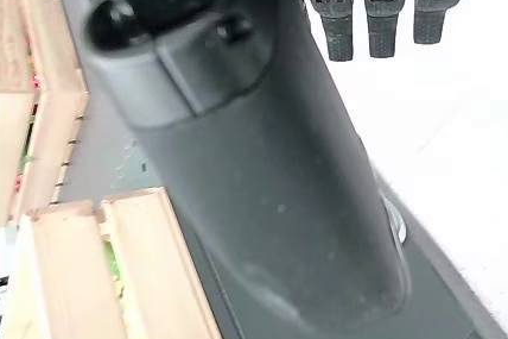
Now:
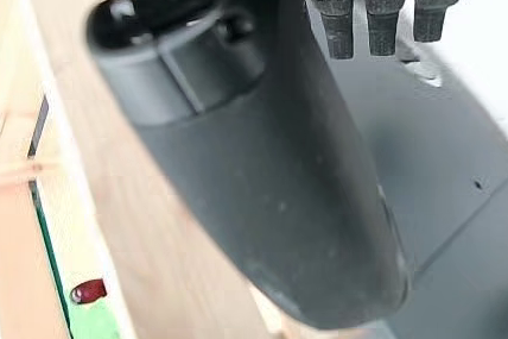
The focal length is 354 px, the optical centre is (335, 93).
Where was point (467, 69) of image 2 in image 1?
[431, 212]
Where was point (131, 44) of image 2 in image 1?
on the gripper
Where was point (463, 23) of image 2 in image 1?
[423, 169]
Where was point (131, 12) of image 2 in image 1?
on the gripper
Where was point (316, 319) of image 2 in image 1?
on the gripper
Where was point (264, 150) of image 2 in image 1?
on the gripper
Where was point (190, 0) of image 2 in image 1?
on the gripper
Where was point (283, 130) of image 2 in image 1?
on the gripper
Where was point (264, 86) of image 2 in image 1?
on the gripper
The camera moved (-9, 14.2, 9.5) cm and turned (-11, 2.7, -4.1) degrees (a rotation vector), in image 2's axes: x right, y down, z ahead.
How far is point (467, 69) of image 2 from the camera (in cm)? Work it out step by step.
In image 1: (431, 212)
Lens distortion: small
With the camera's turn undone = (431, 212) rotated by (11, -2.7, 4.1) degrees = (404, 145)
Parallax in y = 145 - 69 = 76 px
Pixels from centre = 145 - 93 = 52 px
Depth = (focal length * move down - pixels from centre * move ahead) / parallax = (354 * 14.2 - 52 * 9.5) / 76 = (5026.8 - 494) / 76 = 4532.8 / 76 = 59.6 cm
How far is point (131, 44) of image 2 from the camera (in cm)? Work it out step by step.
In image 1: it moves with the camera, so can't triangulate
Depth ≈ 5.5 cm
